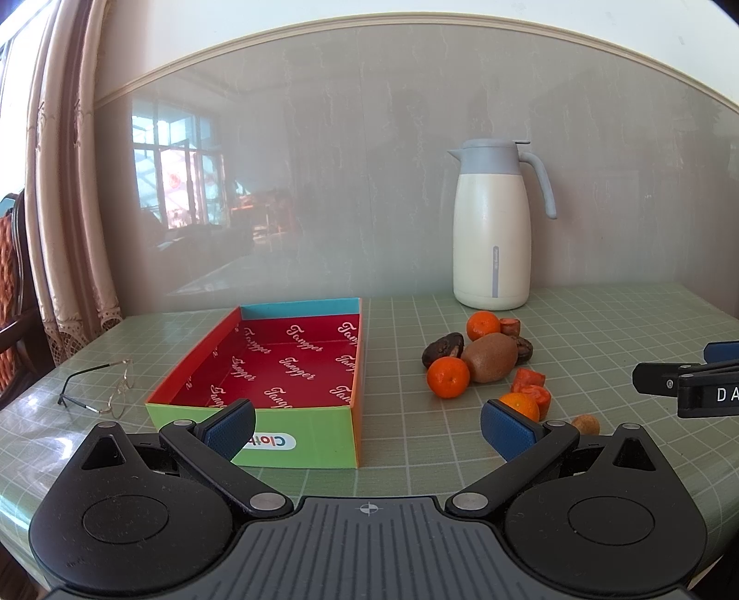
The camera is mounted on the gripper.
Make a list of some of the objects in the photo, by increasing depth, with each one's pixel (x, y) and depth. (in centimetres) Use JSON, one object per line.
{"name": "eyeglasses", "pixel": [116, 405], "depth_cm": 30.2}
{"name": "brown kiwi", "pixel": [490, 357], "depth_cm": 30.5}
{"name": "dark brown dried mushroom", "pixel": [525, 348], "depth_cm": 34.0}
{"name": "dark brown dried mushroom", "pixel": [452, 345], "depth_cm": 34.5}
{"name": "open cardboard box", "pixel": [299, 364], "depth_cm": 38.2}
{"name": "white thermos jug", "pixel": [492, 231], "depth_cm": 45.7}

